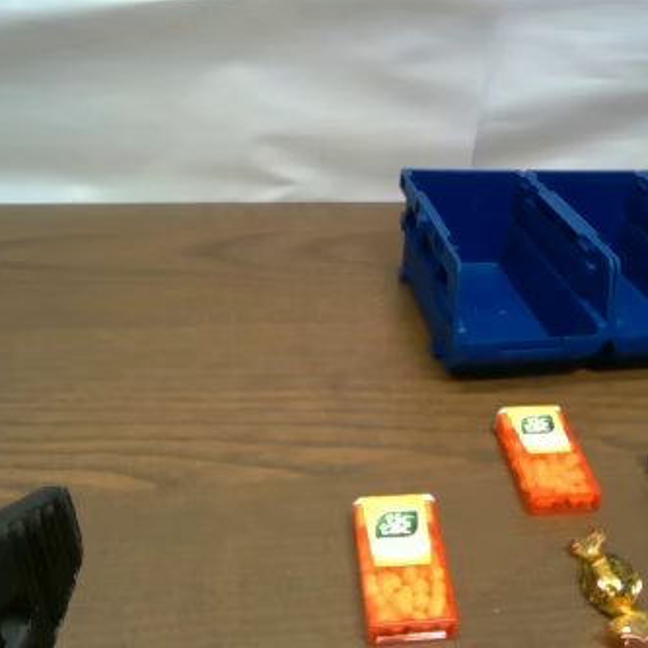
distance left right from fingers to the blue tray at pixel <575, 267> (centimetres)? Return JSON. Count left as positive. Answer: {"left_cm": -11.2}
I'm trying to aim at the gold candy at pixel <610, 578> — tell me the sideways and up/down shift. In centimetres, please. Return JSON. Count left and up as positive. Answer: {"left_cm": -9.7, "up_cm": -15.7}
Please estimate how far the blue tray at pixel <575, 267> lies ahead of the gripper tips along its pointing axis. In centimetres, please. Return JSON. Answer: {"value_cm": 31.1}
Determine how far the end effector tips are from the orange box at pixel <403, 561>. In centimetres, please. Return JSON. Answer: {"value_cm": 19.1}
